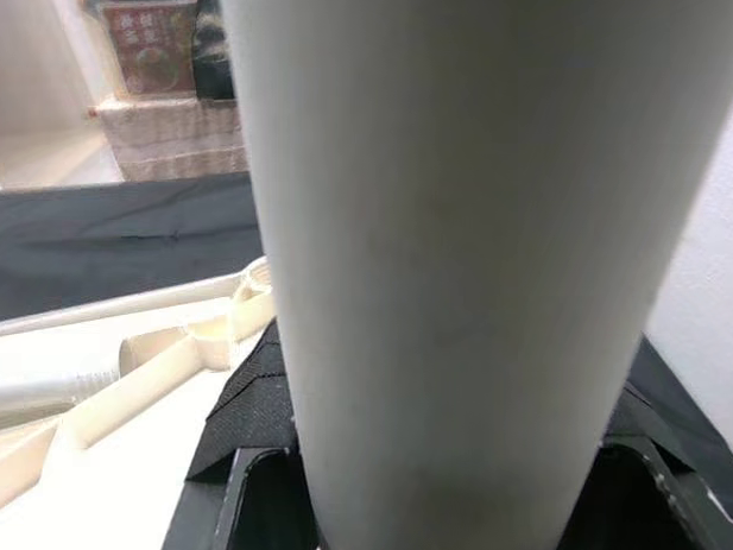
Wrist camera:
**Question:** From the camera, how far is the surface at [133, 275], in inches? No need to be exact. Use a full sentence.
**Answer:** The surface at [133, 275] appears at a camera distance of 17 inches.

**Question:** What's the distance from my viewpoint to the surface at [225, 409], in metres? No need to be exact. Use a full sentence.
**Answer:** Measured from the camera, the surface at [225, 409] is 0.07 metres away.

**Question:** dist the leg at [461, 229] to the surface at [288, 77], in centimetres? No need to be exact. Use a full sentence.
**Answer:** In the real scene, the leg at [461, 229] and the surface at [288, 77] are separated by 2 centimetres, point to point.

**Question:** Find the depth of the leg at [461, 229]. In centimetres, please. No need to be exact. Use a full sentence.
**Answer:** The leg at [461, 229] sits 4 centimetres from the camera.

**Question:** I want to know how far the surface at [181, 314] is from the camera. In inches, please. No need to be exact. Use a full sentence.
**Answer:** From the lens, the surface at [181, 314] is about 14 inches away.

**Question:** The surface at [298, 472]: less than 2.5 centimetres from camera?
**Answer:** no

